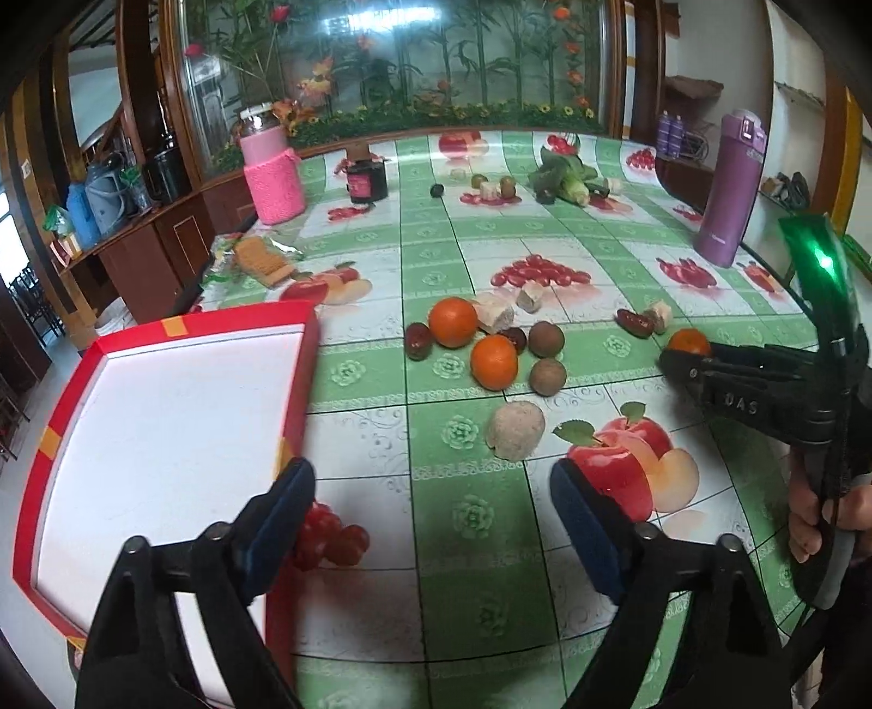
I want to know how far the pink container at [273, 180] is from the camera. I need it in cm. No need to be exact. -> 37cm
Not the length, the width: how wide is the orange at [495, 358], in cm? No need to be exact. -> 3cm
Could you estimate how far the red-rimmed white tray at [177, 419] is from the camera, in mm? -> 182mm
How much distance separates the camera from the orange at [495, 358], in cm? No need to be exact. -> 18cm
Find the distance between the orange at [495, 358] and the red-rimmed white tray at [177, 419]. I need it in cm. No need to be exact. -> 22cm
